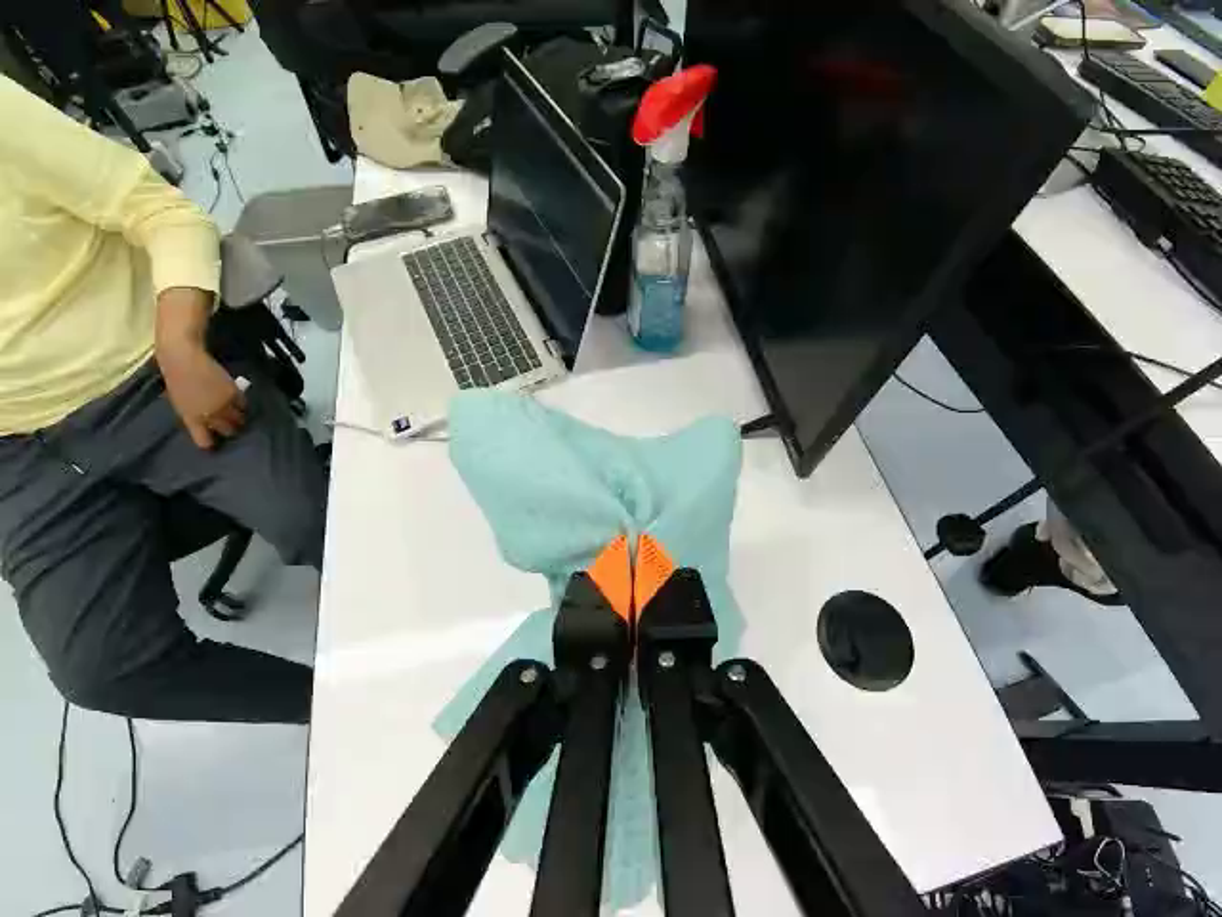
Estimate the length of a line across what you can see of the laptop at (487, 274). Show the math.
Actual size ≈ 36.4 cm
Edges: (378, 413), (589, 146)
Size in the image = √((589 − 378)² + (413 − 146)²) = 340 px
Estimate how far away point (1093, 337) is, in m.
0.353
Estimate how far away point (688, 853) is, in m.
0.083
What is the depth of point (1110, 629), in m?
1.191
